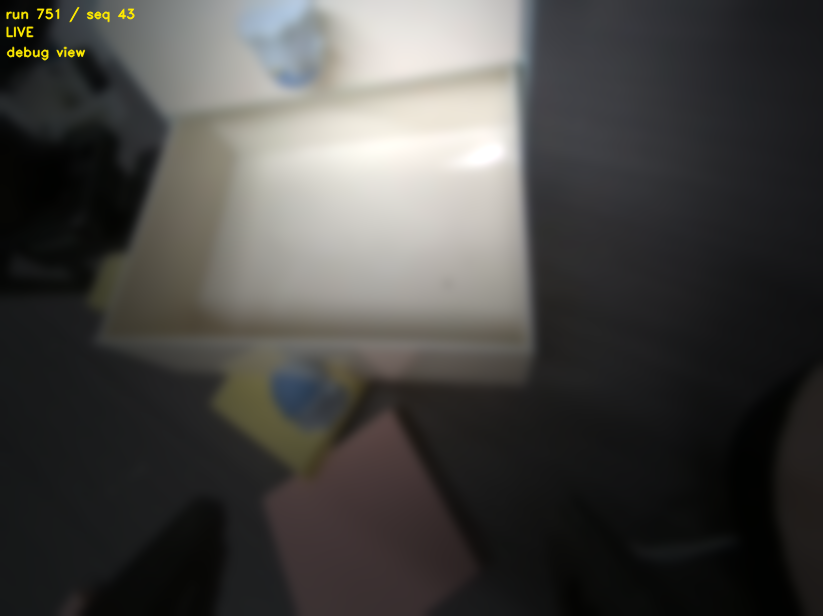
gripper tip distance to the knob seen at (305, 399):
7.0 centimetres
